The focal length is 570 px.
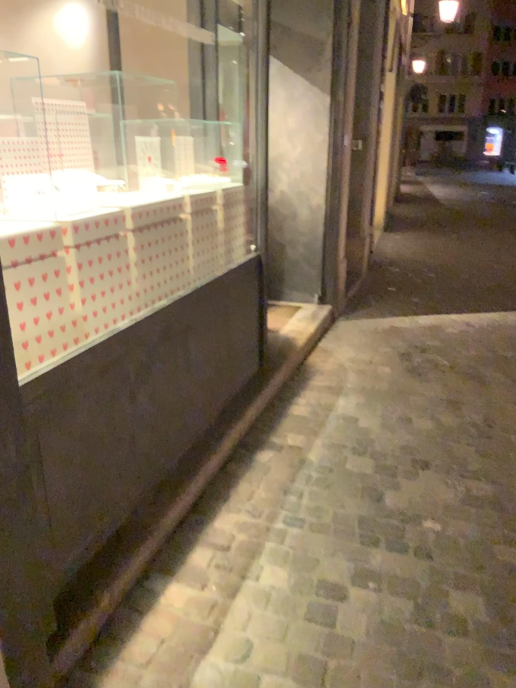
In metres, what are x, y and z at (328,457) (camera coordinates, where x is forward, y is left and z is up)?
(2.67, -0.33, -0.56)

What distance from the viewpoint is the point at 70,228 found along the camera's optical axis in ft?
6.28

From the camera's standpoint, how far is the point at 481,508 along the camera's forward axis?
92.2 inches

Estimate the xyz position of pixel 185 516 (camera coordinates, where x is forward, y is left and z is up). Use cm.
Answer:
(217, 27, -68)

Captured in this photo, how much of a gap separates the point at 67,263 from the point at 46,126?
2.82 ft

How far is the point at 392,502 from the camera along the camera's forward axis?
7.68 feet

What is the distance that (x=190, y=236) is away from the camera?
284cm

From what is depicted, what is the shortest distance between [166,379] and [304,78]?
2.94 metres

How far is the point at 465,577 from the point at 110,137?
94.2 inches

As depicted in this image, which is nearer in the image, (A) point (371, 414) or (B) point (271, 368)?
(A) point (371, 414)

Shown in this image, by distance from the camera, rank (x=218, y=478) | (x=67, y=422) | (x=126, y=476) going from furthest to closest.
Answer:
(x=218, y=478), (x=126, y=476), (x=67, y=422)

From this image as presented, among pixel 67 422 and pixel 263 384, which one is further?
pixel 263 384

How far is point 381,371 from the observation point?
148 inches

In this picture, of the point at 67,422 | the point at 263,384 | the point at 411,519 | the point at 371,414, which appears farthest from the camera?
the point at 263,384

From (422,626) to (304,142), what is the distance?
3.59 meters

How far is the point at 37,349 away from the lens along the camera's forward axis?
176cm

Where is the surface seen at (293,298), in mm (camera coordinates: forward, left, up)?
(4820, -304, 322)

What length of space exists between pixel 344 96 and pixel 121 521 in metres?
3.68

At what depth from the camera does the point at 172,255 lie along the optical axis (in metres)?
2.68

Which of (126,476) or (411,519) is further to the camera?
(411,519)

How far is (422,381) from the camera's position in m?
3.60

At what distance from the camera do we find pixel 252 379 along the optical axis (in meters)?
3.31

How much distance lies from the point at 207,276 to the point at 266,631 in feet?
5.93
